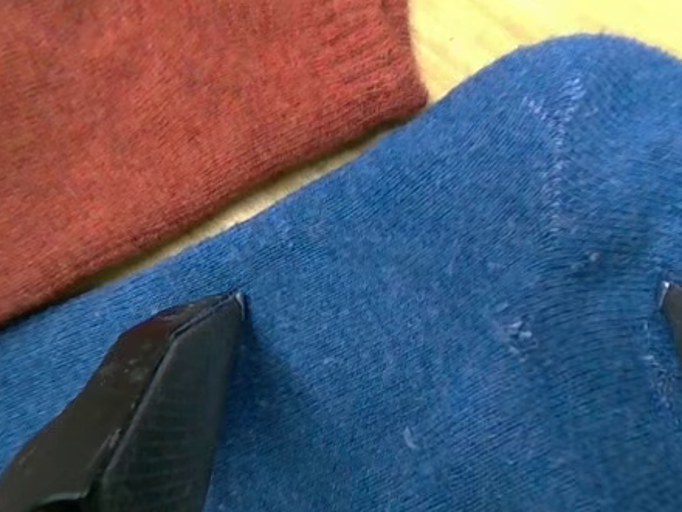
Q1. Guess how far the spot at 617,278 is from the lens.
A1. 3.8 inches

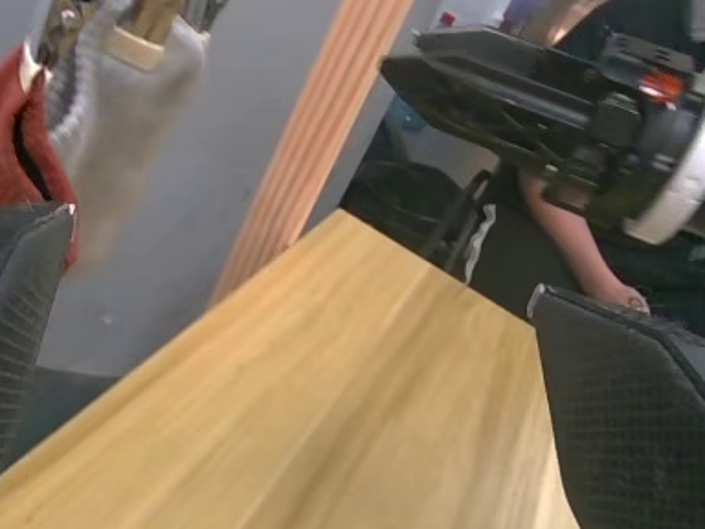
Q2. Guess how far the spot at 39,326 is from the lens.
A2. 3.4 inches

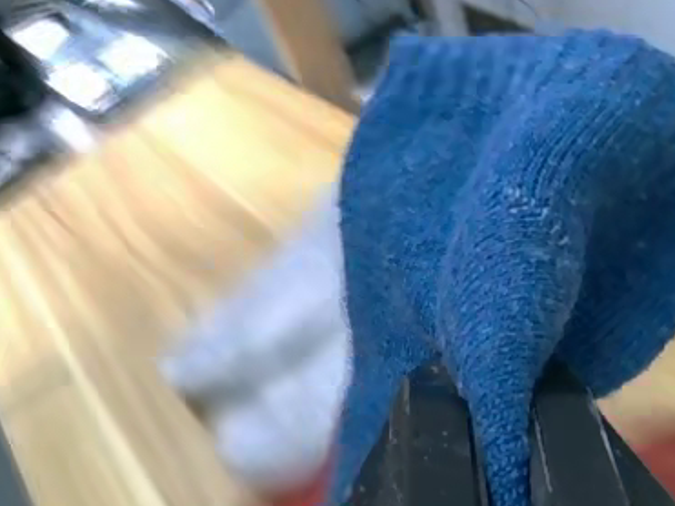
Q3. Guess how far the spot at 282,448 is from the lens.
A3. 13.6 inches

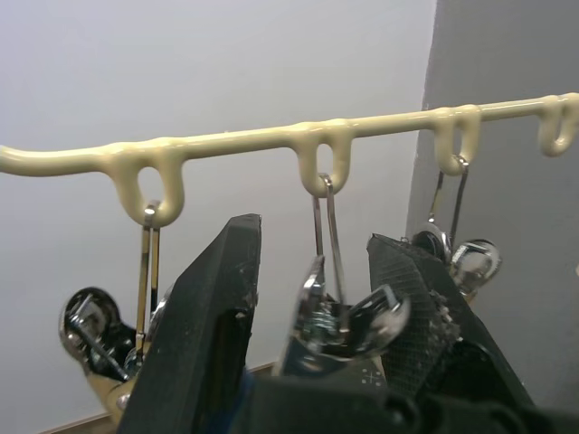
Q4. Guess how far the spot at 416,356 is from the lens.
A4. 2.7 inches

